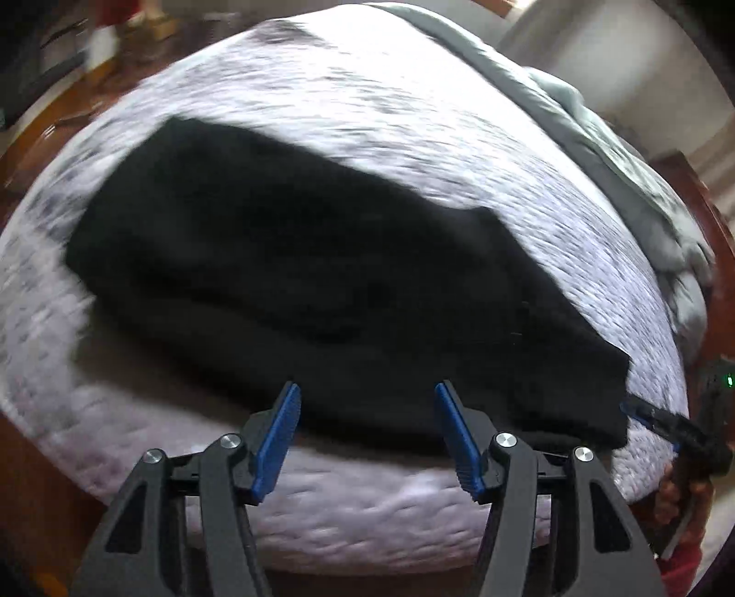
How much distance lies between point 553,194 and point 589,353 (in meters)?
0.32

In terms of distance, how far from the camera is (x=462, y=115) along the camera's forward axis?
416 mm

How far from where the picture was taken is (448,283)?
0.698 ft

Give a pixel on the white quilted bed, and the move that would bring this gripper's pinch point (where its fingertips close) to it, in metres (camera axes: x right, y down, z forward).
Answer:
(413,115), offset (0.066, -0.311, 0.191)

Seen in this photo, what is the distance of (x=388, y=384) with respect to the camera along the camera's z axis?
0.17 meters

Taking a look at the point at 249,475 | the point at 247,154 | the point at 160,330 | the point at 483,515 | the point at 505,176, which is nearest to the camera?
the point at 249,475

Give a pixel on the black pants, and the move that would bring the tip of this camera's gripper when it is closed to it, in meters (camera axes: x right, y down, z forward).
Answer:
(321, 275), offset (-0.028, -0.058, 0.046)

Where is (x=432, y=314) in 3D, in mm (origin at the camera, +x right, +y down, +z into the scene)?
(47, 2, 200)

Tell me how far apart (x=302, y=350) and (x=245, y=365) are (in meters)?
0.04

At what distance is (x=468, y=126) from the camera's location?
0.39 meters

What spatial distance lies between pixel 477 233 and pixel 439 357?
133 mm

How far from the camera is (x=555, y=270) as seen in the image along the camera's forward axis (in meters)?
0.30

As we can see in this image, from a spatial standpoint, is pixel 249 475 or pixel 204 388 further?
pixel 204 388

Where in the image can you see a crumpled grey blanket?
[643, 183]

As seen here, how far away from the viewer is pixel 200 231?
0.16 m

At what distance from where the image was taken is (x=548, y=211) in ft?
1.19

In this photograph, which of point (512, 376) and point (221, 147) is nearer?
point (221, 147)

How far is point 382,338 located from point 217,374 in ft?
0.34

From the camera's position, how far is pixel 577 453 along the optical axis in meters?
0.06

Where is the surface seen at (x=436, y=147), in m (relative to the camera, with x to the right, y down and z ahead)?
(0.086, -0.202, 0.298)
